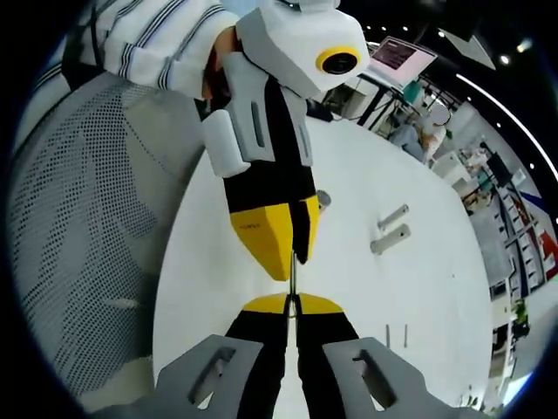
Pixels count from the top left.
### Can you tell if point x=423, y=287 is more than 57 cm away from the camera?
nope

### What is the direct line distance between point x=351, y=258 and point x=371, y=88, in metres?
2.020 m

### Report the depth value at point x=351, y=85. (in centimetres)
152.2 cm

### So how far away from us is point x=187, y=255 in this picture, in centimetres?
16.4 cm

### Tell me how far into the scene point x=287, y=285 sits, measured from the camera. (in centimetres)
18.5 cm

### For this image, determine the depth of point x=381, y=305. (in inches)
8.2 in

